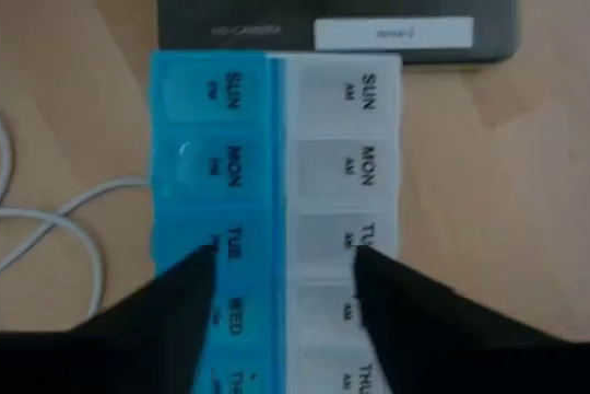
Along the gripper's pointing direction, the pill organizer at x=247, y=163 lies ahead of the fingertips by 1.6 cm.
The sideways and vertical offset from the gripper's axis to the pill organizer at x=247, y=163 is 1.1 cm left and 2.6 cm up.
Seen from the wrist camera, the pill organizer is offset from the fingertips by 1.1 cm left.
